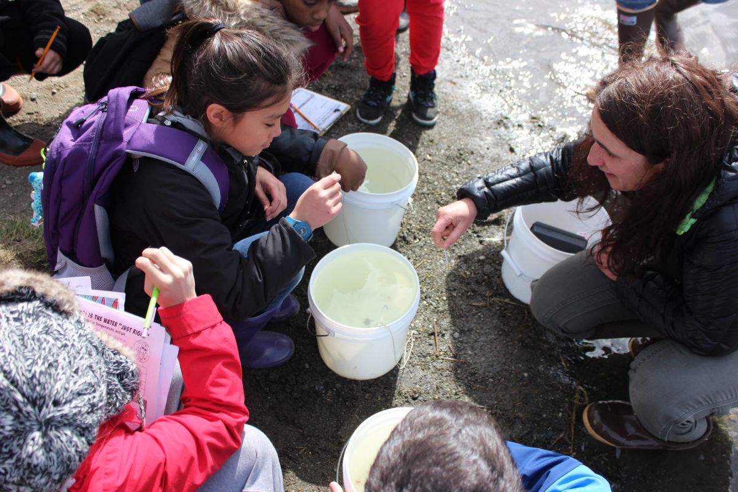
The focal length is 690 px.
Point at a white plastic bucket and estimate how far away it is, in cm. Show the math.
Location: (365, 305)
Edges: (359, 379), (365, 243)
Span in pixels = sqrt((365 - 359)^2 + (379 - 243)^2) = 136 px
Physical span: about 31.8 cm
Depth = focal length * physical span / span in pixels = 690 * 31.8 / 136 = 161.3 cm
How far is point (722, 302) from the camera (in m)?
1.343
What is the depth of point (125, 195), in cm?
132.5
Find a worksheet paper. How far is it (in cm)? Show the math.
Location: (140, 350)
Edges: (81, 297), (165, 400)
Span in pixels = sqrt((165 - 81)^2 + (400 - 297)^2) = 133 px
Physical span: about 23.2 cm
Depth = focal length * physical span / span in pixels = 690 * 23.2 / 133 = 120.4 cm
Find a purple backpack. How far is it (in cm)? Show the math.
Location: (97, 171)
Edges: (47, 258), (155, 124)
Span in pixels = sqrt((155 - 47)^2 + (258 - 124)^2) = 172 px
Physical span: about 32.8 cm
Depth = focal length * physical span / span in pixels = 690 * 32.8 / 172 = 131.6 cm
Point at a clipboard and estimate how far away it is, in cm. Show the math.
Location: (316, 110)
Edges: (290, 103), (342, 115)
Span in pixels = sqrt((342 - 290)^2 + (115 - 103)^2) = 53 px
Physical span: about 17.1 cm
Depth = focal length * physical span / span in pixels = 690 * 17.1 / 53 = 222.6 cm
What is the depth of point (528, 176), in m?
1.651
